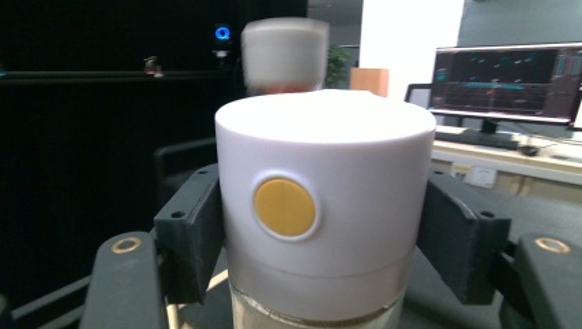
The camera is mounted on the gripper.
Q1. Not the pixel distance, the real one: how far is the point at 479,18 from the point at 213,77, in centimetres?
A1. 242.1 cm

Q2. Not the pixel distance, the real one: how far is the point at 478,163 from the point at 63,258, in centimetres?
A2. 172.2 cm

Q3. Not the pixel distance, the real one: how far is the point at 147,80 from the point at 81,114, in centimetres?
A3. 28.3 cm

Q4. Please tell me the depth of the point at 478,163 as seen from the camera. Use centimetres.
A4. 126.4 cm

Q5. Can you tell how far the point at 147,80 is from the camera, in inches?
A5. 48.9 in

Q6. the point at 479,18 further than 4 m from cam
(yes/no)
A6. no

